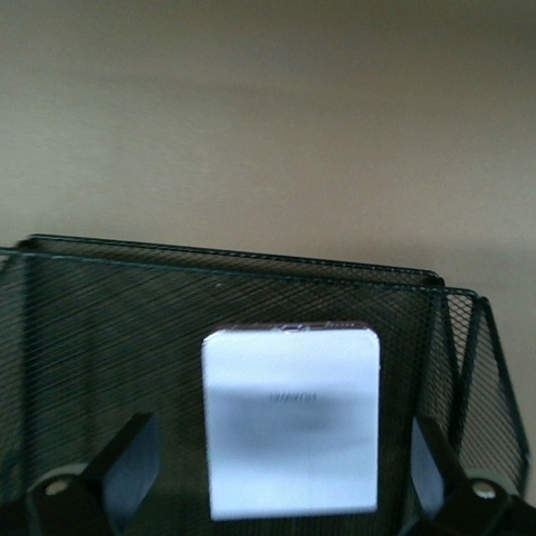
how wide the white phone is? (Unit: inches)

2.9 inches

